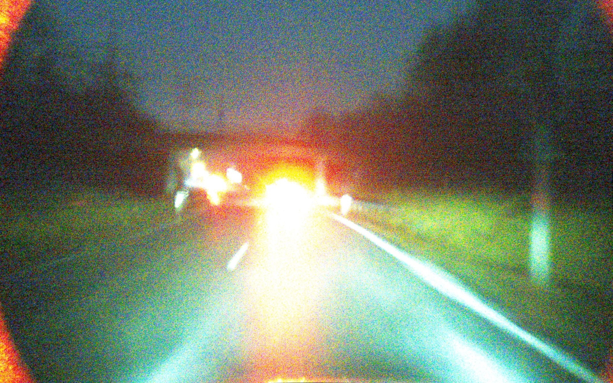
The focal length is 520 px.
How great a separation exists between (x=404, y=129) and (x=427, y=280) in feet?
89.7

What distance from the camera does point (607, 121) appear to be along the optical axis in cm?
1405

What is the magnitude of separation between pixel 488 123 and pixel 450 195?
3.70m

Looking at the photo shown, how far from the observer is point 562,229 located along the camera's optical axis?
12676mm

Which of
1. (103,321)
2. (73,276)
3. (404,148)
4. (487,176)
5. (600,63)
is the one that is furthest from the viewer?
(404,148)

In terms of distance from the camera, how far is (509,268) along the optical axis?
10996 millimetres

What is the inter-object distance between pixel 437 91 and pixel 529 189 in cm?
1163

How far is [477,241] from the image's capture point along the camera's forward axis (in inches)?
605

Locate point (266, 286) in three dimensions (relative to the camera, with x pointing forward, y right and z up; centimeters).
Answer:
(816, -71, -149)

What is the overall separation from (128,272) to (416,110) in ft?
86.6

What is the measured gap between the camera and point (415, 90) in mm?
34500

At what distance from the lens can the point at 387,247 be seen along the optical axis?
44.9 ft

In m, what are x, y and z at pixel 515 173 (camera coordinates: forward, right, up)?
(19.23, 7.62, 0.53)

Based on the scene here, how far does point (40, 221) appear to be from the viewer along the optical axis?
1676 centimetres

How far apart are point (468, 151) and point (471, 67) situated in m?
3.84

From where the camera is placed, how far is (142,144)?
4524 cm

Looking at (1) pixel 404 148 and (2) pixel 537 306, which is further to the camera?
(1) pixel 404 148

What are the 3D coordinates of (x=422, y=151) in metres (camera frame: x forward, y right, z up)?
(33.48, 7.22, 2.27)

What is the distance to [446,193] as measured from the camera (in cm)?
2595

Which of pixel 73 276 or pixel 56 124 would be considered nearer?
pixel 73 276

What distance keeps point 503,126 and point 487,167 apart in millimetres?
2292

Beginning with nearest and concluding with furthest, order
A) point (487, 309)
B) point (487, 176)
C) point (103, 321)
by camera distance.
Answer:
1. point (103, 321)
2. point (487, 309)
3. point (487, 176)

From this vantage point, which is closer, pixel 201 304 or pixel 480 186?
pixel 201 304
